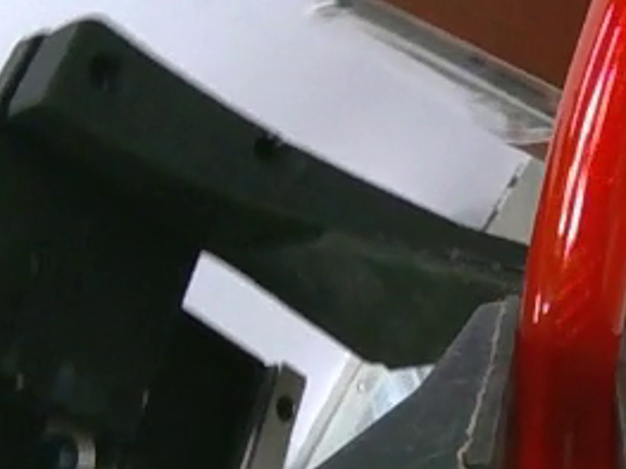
(1) Say the depth of the point at column 263, row 396.
Solution: 9.3 inches.
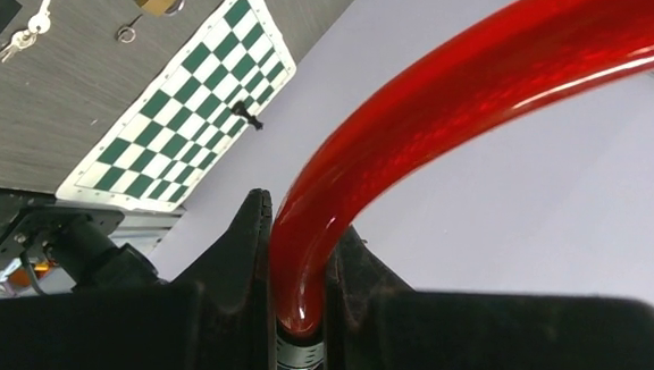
(2) Say the depth of the point at column 476, row 153.
Solution: 34.0 inches.
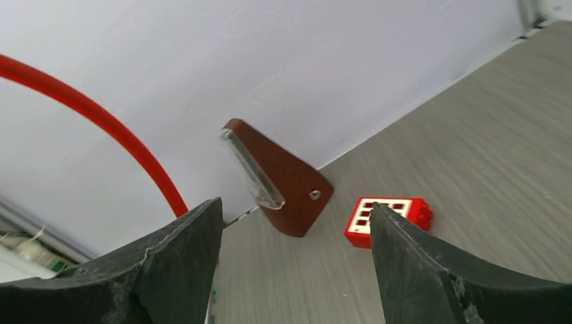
(3) Say the depth of the point at column 181, row 264.
Solution: 4.0 inches.
